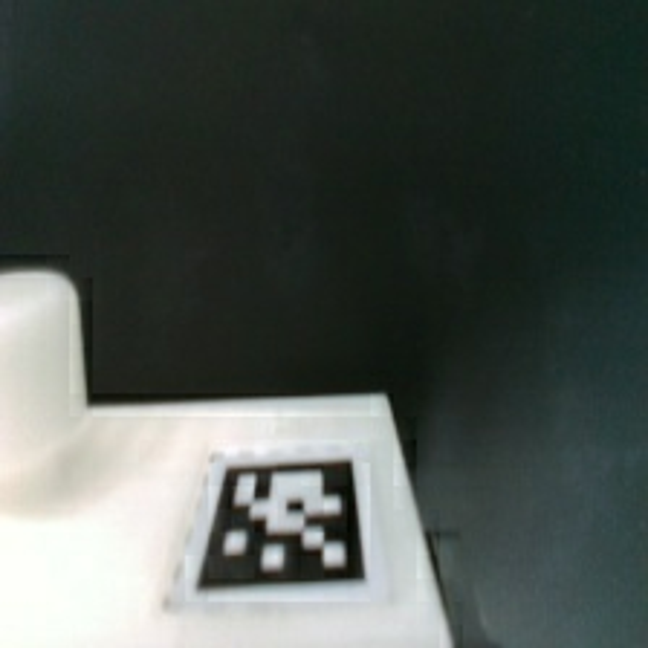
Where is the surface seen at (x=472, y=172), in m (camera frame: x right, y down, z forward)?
(0.029, -0.017, 0.093)

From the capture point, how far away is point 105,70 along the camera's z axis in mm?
85

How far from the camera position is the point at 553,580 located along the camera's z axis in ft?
0.349

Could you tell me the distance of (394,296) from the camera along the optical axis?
9.5cm

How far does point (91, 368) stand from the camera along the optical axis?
0.301 ft

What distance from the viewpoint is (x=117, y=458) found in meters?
0.073

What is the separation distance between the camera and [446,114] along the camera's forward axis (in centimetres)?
9.1

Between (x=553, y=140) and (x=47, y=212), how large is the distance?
100 millimetres

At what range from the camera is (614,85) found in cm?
9.3

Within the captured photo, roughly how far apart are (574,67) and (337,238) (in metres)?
0.051

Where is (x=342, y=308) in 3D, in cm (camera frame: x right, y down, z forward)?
(0.3, -0.1, 9.4)

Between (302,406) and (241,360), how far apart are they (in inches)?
0.59

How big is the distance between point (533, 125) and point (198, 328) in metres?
0.072

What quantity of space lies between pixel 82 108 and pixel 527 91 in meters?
0.086

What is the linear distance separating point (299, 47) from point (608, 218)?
2.66 inches

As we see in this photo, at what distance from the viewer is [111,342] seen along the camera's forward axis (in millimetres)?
91

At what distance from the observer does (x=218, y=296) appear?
9.2 centimetres

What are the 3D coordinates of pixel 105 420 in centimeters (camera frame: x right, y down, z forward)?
(-4.1, 1.0, 8.4)
